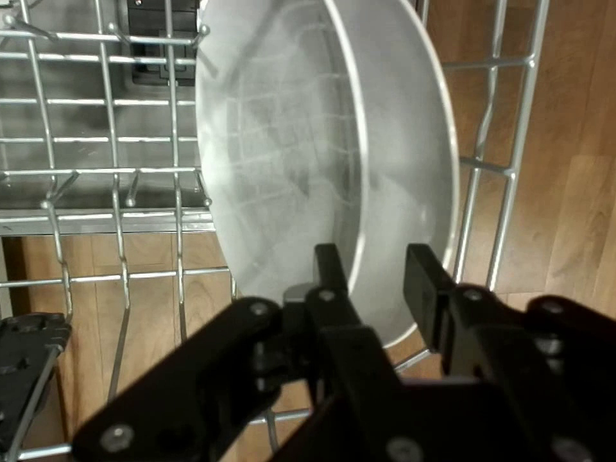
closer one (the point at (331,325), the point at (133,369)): The point at (331,325).
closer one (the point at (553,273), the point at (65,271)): The point at (65,271).
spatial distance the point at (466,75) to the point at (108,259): 82.6 cm.
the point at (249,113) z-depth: 28.8 cm.
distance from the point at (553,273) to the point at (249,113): 111.8 cm.
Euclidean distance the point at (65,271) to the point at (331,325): 28.7 cm.
